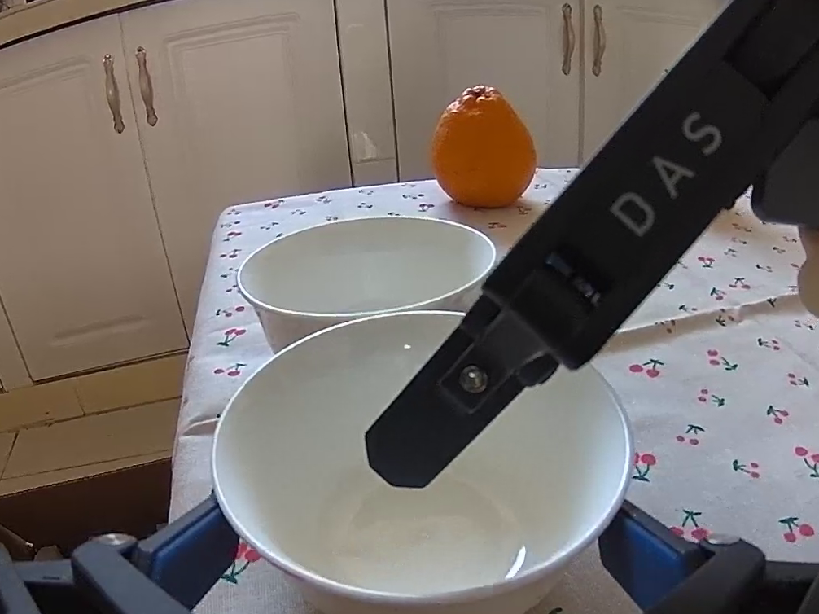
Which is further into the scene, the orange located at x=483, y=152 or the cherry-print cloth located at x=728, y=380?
The orange.

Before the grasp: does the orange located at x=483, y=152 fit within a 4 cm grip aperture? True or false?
False.

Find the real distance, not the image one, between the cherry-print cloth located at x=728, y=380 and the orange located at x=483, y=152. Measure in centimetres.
25.5 cm.

